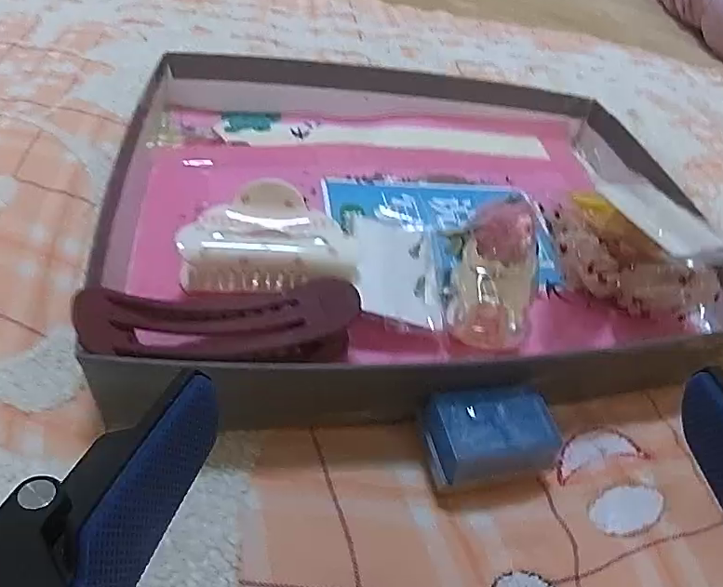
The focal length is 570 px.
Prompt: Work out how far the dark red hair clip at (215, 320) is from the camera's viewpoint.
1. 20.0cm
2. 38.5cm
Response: 1

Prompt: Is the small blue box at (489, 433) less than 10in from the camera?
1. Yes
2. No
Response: 1

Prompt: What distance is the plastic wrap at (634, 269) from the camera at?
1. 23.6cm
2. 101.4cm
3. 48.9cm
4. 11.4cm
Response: 1

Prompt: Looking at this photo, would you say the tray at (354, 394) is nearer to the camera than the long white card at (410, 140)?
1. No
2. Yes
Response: 2

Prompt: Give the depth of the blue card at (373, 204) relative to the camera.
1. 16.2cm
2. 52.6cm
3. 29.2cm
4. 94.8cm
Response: 3

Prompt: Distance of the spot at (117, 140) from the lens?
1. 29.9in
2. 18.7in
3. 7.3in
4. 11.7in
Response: 4

